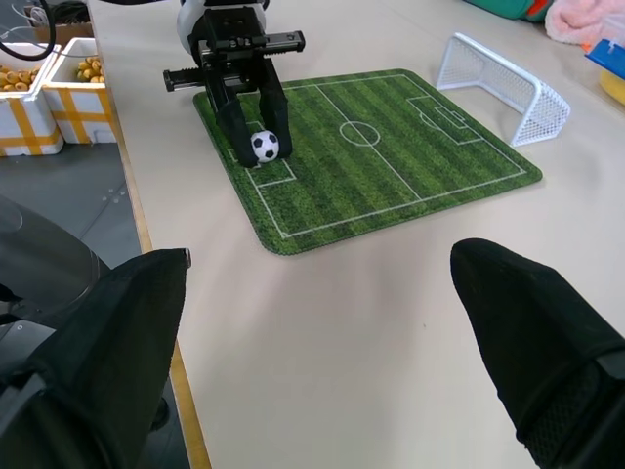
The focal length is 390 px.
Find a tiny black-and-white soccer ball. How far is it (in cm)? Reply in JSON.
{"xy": [266, 144], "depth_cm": 27.0}
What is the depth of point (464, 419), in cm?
16.8
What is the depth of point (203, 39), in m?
0.276
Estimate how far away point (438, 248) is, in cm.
23.8
